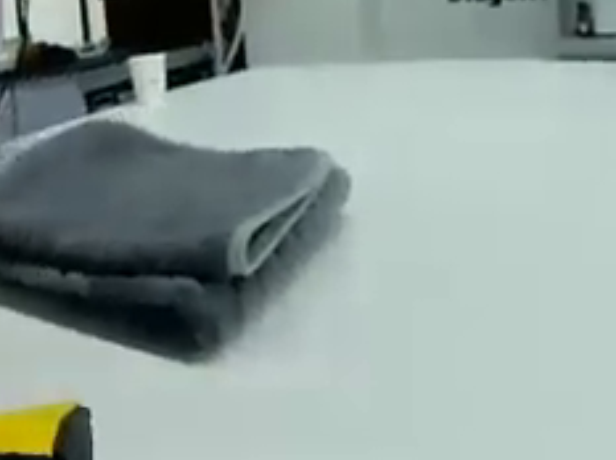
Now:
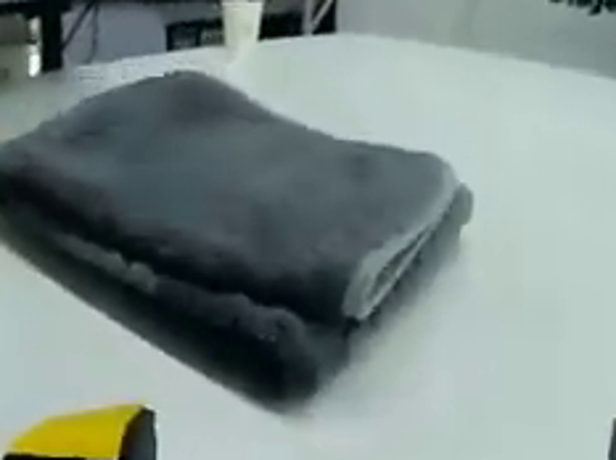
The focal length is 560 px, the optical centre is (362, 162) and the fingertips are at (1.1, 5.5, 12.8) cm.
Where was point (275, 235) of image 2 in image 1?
[175, 226]
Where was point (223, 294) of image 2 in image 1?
[138, 278]
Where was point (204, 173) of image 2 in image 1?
[117, 194]
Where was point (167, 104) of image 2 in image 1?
[83, 148]
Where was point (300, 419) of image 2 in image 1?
[209, 366]
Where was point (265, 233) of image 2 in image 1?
[166, 226]
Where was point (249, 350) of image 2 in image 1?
[163, 317]
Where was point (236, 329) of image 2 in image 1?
[150, 303]
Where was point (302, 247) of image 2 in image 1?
[195, 229]
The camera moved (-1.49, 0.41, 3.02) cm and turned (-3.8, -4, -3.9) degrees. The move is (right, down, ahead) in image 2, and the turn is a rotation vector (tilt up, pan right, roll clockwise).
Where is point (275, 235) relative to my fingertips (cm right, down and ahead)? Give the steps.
Same point in image 1: (175, 226)
Lens distortion: too large to triangulate
Depth by eye ~ 21.5 cm
Right of the camera = (x - centre x) * depth / focal length = (275 - 362) * 21.5 / 560 = -3.3 cm
Down from the camera = (y - centre y) * depth / focal length = (235 - 162) * 21.5 / 560 = 2.8 cm
From the fingertips = (right, down, depth) - fingertips = (-3.3, 2.8, 21.5) - (1.1, 5.5, 12.8) = (-4.4, -2.7, 8.7) cm
Between the fingers? no
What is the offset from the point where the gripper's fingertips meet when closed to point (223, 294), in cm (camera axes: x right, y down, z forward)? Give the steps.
Same point in image 1: (138, 278)
Lens distortion: too large to triangulate
Depth by eye ~ 19.9 cm
Right of the camera ~ -5.2 cm
Down from the camera ~ 4.9 cm
From the fingertips = (right, down, depth) - fingertips = (-5.2, 4.9, 19.9) - (1.1, 5.5, 12.8) = (-6.3, -0.6, 7.1) cm
Between the fingers? no
